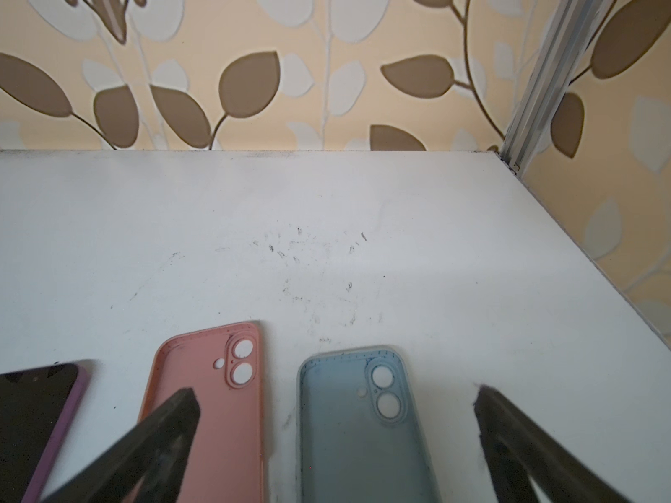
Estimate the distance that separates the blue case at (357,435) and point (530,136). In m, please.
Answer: approx. 0.465 metres
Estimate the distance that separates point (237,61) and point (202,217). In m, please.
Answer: approx. 0.233 metres
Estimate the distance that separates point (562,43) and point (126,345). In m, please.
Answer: approx. 0.581 metres
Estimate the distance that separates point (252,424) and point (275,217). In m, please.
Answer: approx. 0.210 metres
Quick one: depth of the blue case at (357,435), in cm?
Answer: approx. 17.6 centimetres
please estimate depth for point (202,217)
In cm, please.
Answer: approx. 33.2 centimetres
